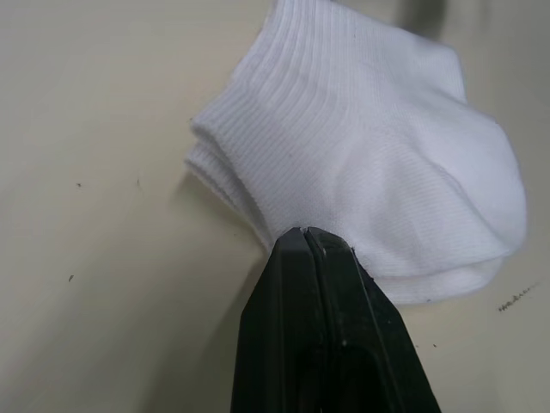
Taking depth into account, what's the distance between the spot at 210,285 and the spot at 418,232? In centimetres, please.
6.0 cm
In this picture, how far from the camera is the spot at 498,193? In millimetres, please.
110 mm
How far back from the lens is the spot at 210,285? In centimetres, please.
9.5 cm
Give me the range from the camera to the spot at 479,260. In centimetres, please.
9.5 cm
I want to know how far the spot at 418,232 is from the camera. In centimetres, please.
9.4 cm
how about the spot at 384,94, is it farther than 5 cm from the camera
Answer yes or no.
yes
